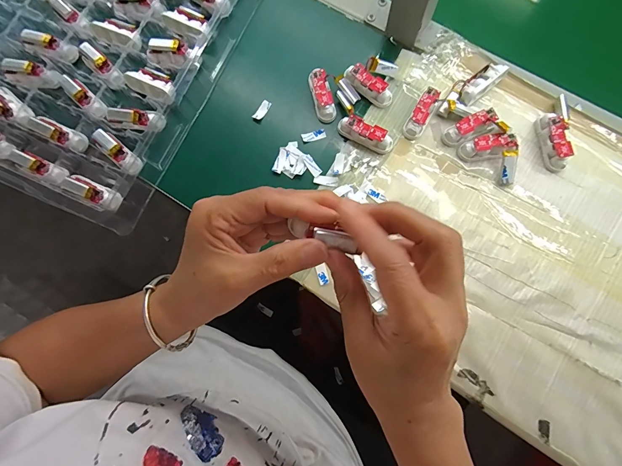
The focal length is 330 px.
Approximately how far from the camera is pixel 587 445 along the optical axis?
11.92 inches

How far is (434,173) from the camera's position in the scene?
0.36 metres

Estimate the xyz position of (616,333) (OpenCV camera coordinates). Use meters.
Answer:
(0.295, 0.097, 0.321)

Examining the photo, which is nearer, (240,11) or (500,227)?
(500,227)

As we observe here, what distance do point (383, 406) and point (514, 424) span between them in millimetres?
199

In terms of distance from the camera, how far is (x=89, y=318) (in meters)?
0.29

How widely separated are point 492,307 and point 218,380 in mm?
303

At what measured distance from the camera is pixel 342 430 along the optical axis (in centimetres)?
42.8

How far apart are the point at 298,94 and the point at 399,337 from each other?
0.31 m

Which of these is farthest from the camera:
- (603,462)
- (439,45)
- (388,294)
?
(439,45)

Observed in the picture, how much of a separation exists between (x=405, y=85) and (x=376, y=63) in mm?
43

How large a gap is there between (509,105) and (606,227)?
0.16 metres

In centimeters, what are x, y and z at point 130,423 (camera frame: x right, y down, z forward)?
(-14.0, 14.8, 25.8)

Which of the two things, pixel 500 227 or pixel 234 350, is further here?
pixel 234 350

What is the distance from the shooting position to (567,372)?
0.32 m

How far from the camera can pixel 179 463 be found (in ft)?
0.81

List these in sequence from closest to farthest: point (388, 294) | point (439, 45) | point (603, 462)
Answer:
point (388, 294)
point (603, 462)
point (439, 45)

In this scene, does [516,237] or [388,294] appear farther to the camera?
[516,237]

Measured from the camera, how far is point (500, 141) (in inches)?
13.61

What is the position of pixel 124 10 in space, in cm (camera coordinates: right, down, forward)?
(-22.7, -27.1, 40.5)

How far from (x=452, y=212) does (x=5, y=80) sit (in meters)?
0.53

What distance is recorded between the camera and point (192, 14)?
1.304ft

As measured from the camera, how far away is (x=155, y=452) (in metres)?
0.24
